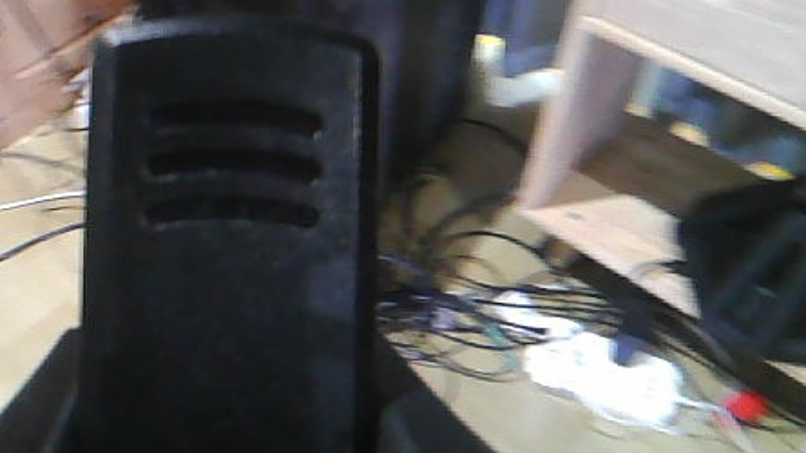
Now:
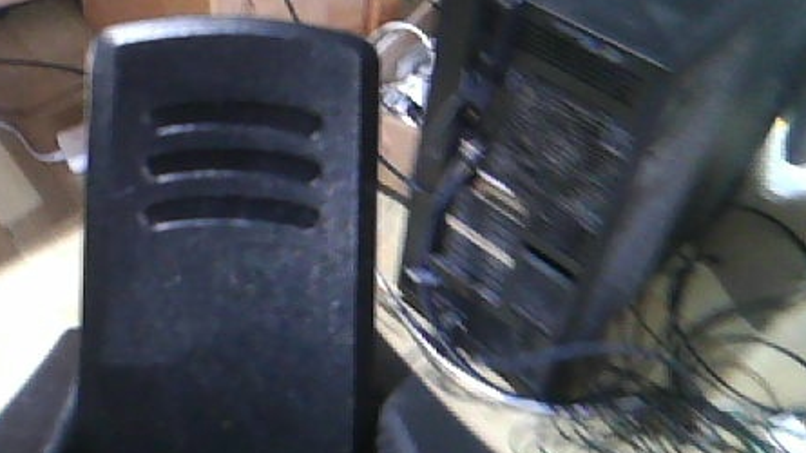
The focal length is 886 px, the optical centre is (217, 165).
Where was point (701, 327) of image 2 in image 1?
[437, 229]
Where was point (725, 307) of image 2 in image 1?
[456, 208]
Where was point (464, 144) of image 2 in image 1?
hidden
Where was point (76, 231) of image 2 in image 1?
out of view
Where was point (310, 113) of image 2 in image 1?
moved
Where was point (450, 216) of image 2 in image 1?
hidden
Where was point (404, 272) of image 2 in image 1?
hidden
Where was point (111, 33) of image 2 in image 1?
moved
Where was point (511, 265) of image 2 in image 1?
hidden
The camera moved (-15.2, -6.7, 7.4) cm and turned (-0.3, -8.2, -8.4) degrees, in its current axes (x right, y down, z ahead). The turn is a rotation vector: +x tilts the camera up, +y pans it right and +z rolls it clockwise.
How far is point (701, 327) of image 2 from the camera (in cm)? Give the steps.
Match in image 1: (437, 229)
Lens distortion: small
Corrected for the turn = (437, 229) rotated by (0.3, 8.2, 8.4) degrees = (565, 270)
Parallax in x = 565 - 701 = -136 px
Pixels from centre = 565 - 217 = 348 px
Depth = (focal length · move right - pixels from centre · move ahead) / parallax = (886 · (-15.2) - 348 · 7.4) / (-136) = (-13467.2 - 2575.2) / (-136) = -16042.4 / (-136) = 118.0 cm
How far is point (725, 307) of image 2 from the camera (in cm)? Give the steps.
Match in image 1: (456, 208)
Lens distortion: small
Corrected for the turn = (456, 208) rotated by (0.3, 8.2, 8.4) degrees = (589, 251)
Parallax in x = 589 - 725 = -136 px
Pixels from centre = 589 - 217 = 372 px
Depth = (focal length · move right - pixels from centre · move ahead) / parallax = (886 · (-15.2) - 372 · 7.4) / (-136) = (-13467.2 - 2752.8) / (-136) = -16220 / (-136) = 119.3 cm
